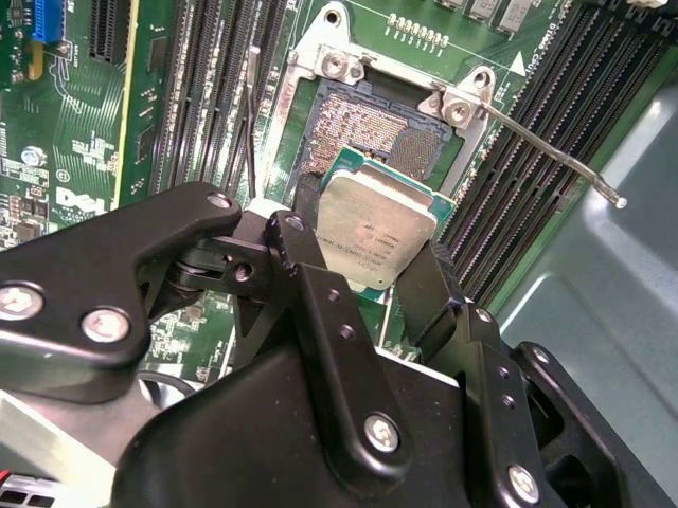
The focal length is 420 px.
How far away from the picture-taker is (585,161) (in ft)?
0.53

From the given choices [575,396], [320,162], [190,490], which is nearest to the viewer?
[190,490]

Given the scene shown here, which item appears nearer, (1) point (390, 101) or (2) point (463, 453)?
(2) point (463, 453)

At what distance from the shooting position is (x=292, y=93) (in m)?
0.15

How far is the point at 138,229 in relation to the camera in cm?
8.4

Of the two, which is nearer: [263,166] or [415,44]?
[415,44]

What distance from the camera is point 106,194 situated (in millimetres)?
168

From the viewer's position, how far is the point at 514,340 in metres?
0.19

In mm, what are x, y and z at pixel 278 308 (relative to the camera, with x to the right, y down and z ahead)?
(-14, 14, 99)

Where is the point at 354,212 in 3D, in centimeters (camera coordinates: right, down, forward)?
(0.6, -1.3, 14.4)

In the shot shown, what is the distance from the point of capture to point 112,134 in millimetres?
156

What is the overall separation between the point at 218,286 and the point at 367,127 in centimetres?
8.2

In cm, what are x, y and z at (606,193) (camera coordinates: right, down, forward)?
(5.8, -1.3, 9.0)

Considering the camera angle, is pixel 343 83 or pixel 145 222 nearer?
pixel 145 222

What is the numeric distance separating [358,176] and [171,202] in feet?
0.21

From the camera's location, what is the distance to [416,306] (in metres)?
0.14

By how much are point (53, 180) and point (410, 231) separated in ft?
0.46

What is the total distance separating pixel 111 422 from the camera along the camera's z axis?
6.1 cm

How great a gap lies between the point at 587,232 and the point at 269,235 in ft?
0.42

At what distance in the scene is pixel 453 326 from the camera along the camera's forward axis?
0.387 feet

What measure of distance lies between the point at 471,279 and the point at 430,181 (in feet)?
0.17

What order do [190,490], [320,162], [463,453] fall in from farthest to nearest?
[320,162]
[463,453]
[190,490]

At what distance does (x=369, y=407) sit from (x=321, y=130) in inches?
4.41
